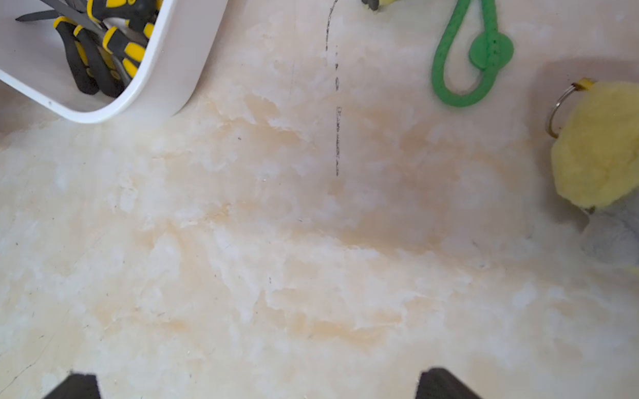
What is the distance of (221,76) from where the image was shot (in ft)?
0.796

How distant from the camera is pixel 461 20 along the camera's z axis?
0.756ft

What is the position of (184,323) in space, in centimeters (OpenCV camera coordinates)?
(-8.7, 7.5, 20.8)

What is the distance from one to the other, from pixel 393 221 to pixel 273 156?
83mm

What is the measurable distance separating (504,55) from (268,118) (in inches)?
5.53

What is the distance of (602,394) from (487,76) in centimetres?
15.8

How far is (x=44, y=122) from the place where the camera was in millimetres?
249

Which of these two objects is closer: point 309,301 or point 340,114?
point 309,301

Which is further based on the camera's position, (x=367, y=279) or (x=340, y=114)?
(x=340, y=114)

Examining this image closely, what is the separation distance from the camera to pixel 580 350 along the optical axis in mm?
193

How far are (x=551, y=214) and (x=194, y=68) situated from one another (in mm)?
219

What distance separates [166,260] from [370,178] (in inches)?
5.56

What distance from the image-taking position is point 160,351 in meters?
0.205

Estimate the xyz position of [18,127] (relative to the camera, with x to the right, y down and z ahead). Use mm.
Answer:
(-256, -57, 251)

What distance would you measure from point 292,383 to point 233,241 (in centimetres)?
8.5

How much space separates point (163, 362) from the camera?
0.204 m

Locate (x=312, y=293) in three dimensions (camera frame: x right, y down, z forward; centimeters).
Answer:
(-0.6, 5.2, 20.7)

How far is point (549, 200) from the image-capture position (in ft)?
0.683

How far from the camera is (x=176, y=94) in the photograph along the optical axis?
21.1 centimetres

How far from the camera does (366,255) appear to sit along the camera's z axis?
0.209 meters
